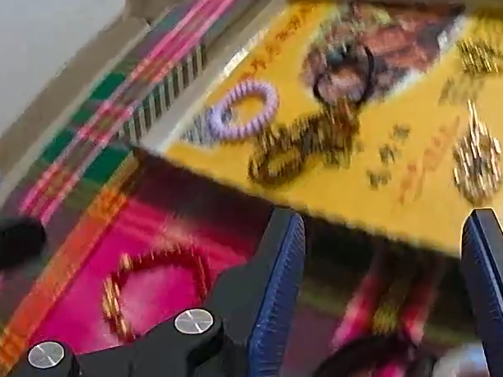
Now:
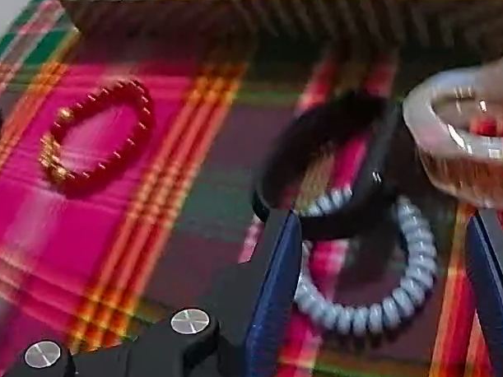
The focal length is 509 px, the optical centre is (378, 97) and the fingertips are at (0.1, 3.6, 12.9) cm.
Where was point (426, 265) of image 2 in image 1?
out of view
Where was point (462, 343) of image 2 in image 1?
out of view
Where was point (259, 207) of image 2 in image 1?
out of view
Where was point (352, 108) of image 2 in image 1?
[390, 344]
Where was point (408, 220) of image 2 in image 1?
out of view
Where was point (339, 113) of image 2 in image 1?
[378, 347]
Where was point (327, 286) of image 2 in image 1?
out of view
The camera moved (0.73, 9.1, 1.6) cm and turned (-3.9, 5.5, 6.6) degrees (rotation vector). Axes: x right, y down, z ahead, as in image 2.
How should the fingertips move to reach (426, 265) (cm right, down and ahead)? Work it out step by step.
Match in image 1: out of view, so can't triangulate
Depth ≈ 15.5 cm
Right of the camera ≈ 1.5 cm
Down from the camera ≈ 5.3 cm
Offset = (right, down, depth) − fingertips = (1.5, 5.3, 15.5) − (0.1, 3.6, 12.9) = (1.4, 1.7, 2.6) cm
Would the fingertips close on that exact spot? no
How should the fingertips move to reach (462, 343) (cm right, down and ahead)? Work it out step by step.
Match in image 1: out of view, so can't triangulate
Depth ≈ 14.1 cm
Right of the camera ≈ 2.5 cm
Down from the camera ≈ 7.5 cm
Offset = (right, down, depth) − fingertips = (2.5, 7.5, 14.1) − (0.1, 3.6, 12.9) = (2.4, 3.9, 1.2) cm
Would the fingertips close on that exact spot? no
